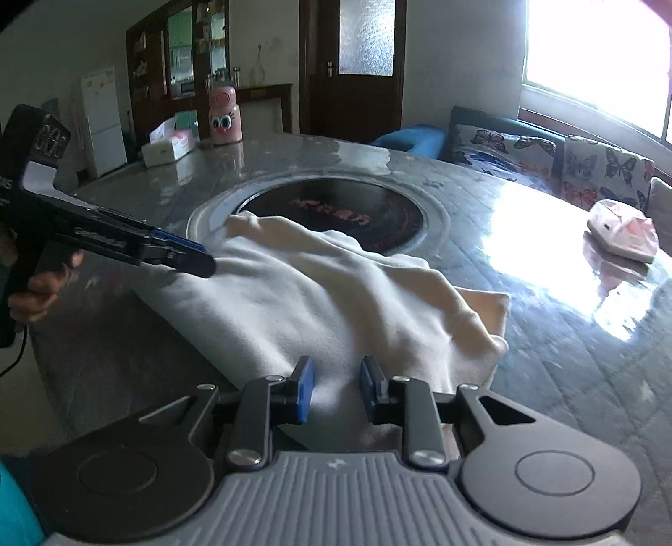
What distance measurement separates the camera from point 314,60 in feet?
6.124

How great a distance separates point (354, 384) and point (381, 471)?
0.081 meters

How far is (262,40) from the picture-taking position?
184.4cm

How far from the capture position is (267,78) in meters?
2.046

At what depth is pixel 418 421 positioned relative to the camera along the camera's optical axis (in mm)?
69

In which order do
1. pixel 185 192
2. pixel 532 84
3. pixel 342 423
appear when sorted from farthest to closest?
pixel 532 84
pixel 185 192
pixel 342 423

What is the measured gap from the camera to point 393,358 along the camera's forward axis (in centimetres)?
13.6

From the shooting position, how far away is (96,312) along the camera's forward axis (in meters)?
0.220

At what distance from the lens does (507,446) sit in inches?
2.10

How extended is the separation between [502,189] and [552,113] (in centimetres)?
153.4

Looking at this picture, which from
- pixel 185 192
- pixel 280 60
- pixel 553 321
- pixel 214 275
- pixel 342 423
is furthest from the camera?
pixel 280 60

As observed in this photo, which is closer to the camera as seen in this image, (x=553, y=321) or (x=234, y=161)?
(x=553, y=321)

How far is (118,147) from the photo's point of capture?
287.3 cm

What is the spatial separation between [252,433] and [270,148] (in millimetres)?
525

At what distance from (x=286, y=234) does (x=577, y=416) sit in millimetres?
243

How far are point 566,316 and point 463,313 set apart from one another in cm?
14.2

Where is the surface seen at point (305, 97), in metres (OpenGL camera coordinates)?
(-0.236, 1.478, -2.033)

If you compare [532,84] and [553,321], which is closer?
[553,321]

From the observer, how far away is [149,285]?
0.190m

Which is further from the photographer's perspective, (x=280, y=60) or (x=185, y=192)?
(x=280, y=60)

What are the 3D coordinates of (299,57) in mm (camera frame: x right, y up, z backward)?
(-277, 1758, -1842)

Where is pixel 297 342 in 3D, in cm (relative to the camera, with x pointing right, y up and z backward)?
(-1.8, -2.5, -14.6)

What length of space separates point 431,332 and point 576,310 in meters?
0.180
